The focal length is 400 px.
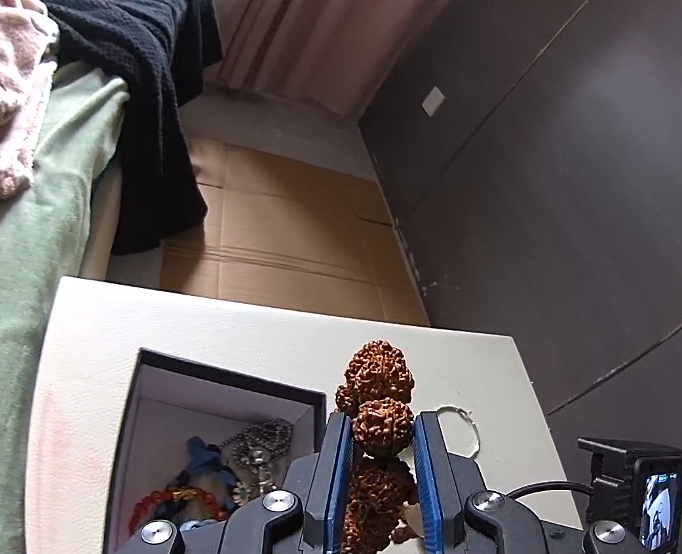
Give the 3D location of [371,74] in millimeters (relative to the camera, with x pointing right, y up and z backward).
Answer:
(103, 798, -1439)

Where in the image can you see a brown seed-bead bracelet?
(380, 382)

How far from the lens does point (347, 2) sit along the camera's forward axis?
1189 millimetres

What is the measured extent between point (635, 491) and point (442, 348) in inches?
9.45

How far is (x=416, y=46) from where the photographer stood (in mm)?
1358

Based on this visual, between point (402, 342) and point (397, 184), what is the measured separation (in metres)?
1.06

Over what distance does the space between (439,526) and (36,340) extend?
0.28 meters

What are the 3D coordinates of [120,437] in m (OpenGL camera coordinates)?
(-0.101, -0.068, -0.150)

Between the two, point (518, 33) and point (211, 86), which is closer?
point (518, 33)

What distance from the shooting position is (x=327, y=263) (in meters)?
1.04

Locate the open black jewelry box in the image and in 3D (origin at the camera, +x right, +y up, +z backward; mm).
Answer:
(220, 382), at (-63, -53, -198)

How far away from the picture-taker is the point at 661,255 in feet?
1.75

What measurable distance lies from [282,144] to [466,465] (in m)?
1.35

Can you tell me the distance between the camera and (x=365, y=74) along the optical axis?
142.6 cm

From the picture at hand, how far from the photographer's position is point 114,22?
42.0 centimetres

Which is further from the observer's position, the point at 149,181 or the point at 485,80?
the point at 485,80

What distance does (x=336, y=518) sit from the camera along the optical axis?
7.5cm

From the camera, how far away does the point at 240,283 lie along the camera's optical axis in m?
0.87

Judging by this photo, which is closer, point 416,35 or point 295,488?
point 295,488

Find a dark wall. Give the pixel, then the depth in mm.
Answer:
(672,192), 522 mm

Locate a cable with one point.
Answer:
(550, 486)
